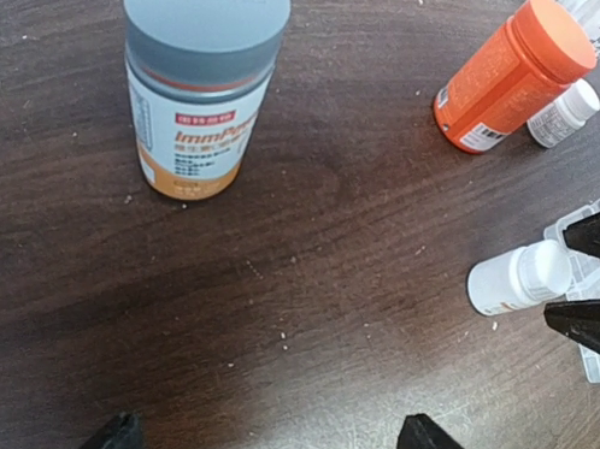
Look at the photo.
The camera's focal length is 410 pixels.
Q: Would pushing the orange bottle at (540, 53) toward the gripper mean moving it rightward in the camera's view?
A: no
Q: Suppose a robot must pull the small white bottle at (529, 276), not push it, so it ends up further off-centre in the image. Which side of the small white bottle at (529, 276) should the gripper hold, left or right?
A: right
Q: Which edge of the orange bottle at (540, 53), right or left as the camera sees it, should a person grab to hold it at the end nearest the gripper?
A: left
